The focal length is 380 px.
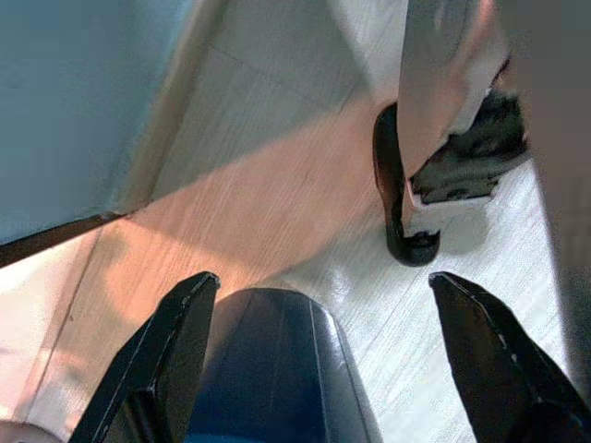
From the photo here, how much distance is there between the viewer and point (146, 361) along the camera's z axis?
7.3 cm

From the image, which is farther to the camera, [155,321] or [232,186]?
[232,186]

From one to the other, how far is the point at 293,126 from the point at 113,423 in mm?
517

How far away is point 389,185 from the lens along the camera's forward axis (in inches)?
20.89

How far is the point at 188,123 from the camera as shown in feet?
1.786

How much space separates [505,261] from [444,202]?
0.938 feet

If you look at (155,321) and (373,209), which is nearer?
(155,321)

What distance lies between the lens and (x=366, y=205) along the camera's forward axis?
0.571 metres

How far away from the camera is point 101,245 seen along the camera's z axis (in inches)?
23.01

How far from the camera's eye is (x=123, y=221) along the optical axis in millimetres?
580

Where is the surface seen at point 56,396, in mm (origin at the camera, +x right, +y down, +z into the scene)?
(-421, 306, 647)

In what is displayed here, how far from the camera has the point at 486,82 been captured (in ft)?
0.539

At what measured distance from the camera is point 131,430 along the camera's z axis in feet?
0.223

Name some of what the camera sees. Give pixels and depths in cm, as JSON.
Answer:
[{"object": "floor", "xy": [278, 203], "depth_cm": 56.8}]

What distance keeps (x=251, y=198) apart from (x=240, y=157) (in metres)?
0.063

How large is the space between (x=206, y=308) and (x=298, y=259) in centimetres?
48.5

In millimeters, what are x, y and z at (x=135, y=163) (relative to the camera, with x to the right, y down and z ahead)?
(-244, -82, 558)

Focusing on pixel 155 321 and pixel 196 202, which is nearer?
pixel 155 321
